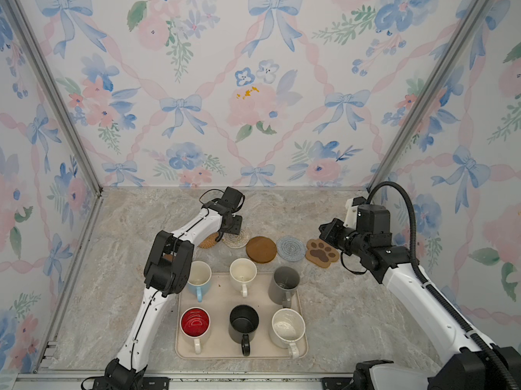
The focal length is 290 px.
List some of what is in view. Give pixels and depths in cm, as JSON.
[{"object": "red inside mug", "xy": [195, 321], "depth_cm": 84.9}, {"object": "white speckled mug", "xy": [287, 326], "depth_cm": 85.2}, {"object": "beige tray", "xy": [218, 345], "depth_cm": 83.3}, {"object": "brown wooden round coaster", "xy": [261, 249], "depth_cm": 104.2}, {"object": "black mug", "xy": [243, 323], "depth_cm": 86.0}, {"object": "cream white mug", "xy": [242, 270], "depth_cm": 92.8}]
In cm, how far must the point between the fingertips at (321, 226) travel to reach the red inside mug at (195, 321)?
46.2
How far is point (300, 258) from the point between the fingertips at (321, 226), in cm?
21.1
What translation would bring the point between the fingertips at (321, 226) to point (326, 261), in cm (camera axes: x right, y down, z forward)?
7.6, 12.7, 16.3
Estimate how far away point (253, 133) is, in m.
1.061
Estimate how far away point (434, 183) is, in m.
0.922
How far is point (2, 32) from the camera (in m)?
0.730
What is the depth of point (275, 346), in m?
0.814
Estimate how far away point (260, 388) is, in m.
0.772
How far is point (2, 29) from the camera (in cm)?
73.0
